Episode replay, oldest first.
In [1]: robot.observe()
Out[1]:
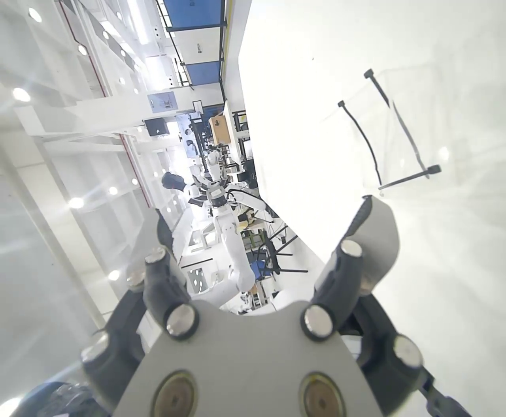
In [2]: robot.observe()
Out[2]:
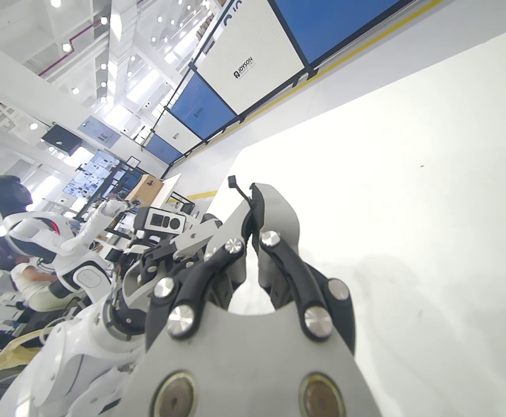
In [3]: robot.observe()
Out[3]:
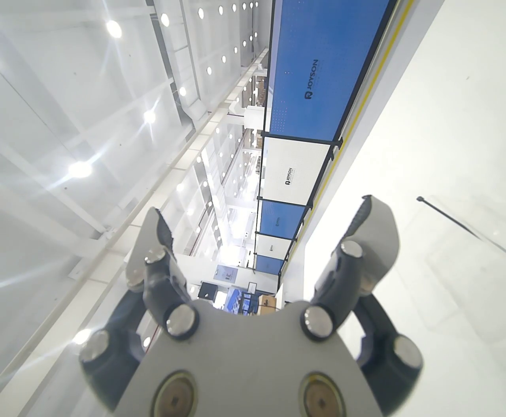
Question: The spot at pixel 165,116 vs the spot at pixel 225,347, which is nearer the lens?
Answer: The spot at pixel 225,347.

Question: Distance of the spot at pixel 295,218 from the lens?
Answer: 361.8 centimetres.

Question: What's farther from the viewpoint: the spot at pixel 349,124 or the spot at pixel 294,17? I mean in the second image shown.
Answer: The spot at pixel 294,17.

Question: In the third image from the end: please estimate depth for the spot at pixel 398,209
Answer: 17.7 centimetres.

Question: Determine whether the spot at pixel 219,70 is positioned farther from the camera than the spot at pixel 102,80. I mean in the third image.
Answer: Yes.

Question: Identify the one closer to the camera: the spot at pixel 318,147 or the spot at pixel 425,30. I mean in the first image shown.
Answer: The spot at pixel 425,30.

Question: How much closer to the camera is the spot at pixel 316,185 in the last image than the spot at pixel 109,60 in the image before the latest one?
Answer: 92.1 centimetres.

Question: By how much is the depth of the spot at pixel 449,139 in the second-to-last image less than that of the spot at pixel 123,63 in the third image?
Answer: 253.1 centimetres.

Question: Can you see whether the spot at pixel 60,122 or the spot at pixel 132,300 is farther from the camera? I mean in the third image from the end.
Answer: The spot at pixel 60,122.

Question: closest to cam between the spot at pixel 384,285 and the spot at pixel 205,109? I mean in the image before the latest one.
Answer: The spot at pixel 384,285.

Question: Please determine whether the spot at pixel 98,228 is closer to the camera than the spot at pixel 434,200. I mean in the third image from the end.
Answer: No.

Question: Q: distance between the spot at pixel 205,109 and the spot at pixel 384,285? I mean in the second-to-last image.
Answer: 368.1 centimetres.

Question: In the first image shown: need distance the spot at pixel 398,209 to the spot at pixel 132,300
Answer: 21.8 centimetres.

